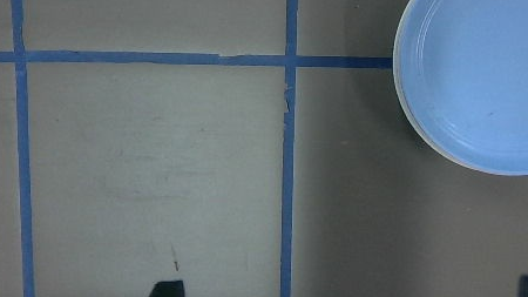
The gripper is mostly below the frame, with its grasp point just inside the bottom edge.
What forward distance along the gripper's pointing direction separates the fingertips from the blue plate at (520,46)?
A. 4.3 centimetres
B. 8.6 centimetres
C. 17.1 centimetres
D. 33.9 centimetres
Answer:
D
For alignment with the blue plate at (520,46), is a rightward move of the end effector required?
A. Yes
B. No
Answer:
A
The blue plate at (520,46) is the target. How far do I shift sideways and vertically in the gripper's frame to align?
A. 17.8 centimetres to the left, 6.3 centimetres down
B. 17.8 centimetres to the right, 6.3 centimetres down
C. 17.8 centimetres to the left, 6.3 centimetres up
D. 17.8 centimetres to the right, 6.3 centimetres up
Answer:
D
